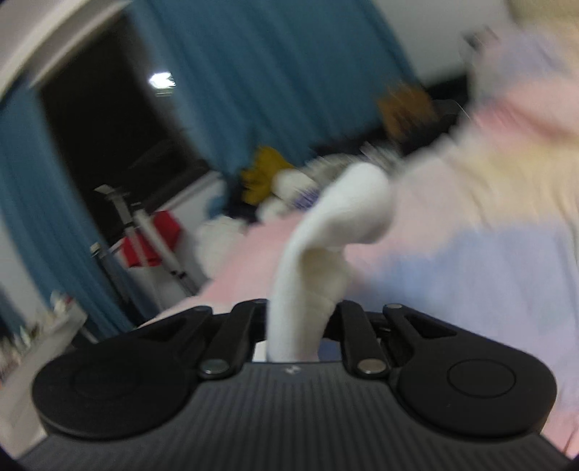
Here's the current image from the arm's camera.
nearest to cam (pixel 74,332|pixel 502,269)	Pixel 502,269
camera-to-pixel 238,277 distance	18 in
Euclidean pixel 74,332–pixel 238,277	71 in
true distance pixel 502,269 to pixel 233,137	55 in
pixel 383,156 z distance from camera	45 in
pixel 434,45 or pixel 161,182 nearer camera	Pixel 434,45
